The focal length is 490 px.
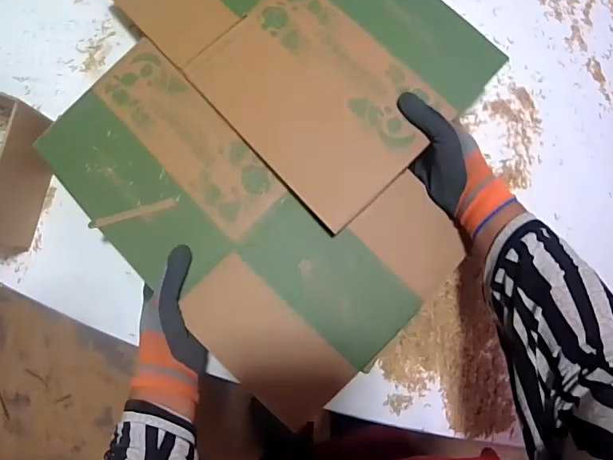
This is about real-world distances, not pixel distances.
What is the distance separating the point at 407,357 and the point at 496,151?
0.278 meters

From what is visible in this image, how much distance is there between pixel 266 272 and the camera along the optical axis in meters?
0.497

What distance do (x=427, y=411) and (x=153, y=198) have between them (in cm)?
41.0

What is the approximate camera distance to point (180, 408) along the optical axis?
16.95 inches

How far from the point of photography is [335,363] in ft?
1.586

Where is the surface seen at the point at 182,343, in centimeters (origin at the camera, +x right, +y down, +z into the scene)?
(-11.8, 11.3, 46.1)

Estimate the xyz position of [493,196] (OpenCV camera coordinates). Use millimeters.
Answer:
(181, -28, 453)

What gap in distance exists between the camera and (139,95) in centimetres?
51.8

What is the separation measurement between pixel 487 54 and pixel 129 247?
441mm

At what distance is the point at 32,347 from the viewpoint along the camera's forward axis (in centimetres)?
137.9

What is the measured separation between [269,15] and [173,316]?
1.125 ft

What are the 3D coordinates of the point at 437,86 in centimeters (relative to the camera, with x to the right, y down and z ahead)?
(14.4, -15.0, 50.2)

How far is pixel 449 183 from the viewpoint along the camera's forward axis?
47.6 centimetres

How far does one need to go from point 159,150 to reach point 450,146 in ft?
0.992

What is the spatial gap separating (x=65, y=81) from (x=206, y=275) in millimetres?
355

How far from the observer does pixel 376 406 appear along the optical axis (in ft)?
1.860

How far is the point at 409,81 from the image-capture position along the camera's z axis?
19.80 inches

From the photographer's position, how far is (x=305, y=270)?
49.6cm
